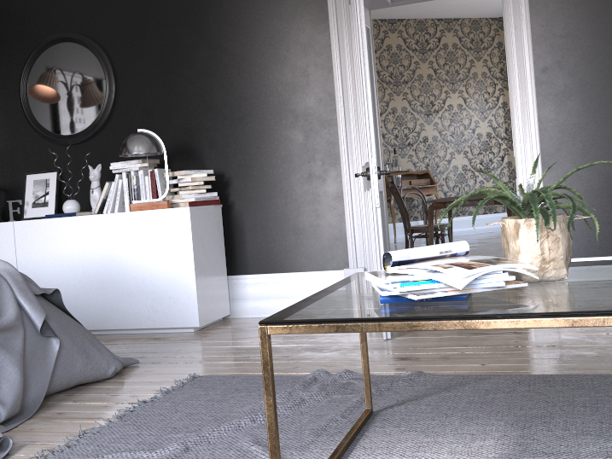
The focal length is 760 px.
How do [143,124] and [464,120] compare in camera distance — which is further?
[464,120]

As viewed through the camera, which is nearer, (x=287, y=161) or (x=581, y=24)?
(x=581, y=24)

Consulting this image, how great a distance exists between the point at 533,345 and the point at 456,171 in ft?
32.3

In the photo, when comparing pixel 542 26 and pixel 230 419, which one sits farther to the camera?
pixel 542 26

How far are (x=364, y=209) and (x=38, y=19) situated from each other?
320 centimetres

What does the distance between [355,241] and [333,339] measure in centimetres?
111

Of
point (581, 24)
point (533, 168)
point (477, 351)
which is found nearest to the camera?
point (533, 168)

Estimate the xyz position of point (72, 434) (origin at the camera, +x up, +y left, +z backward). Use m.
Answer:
(-0.83, 0.94, -3.05)

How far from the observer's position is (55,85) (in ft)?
20.4

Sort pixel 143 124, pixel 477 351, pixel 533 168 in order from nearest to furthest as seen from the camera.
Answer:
pixel 533 168
pixel 477 351
pixel 143 124

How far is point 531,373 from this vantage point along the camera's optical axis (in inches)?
137

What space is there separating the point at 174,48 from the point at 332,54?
1.30 metres

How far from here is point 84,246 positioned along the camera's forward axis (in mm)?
5497

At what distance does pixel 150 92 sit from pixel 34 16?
1280 millimetres

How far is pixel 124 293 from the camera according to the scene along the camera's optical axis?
542 cm

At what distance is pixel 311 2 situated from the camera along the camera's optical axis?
556 cm

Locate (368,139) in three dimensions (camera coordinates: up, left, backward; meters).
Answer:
(0.53, -0.37, -4.44)

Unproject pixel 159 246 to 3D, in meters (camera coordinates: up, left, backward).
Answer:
(-0.12, 1.04, -5.32)

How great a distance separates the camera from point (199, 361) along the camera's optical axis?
14.2 ft

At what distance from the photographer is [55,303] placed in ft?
13.2

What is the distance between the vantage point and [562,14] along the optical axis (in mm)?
5062

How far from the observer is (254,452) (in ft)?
8.67

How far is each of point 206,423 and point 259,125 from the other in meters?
3.12
